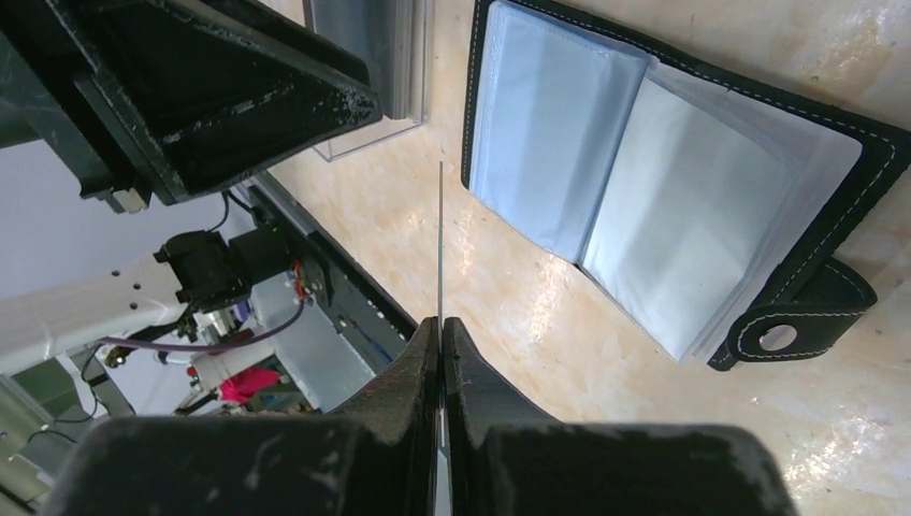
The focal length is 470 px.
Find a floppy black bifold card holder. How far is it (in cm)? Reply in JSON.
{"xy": [655, 85], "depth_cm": 14.9}
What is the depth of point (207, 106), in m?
0.160
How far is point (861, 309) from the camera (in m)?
0.125
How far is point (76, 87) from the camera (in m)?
0.138
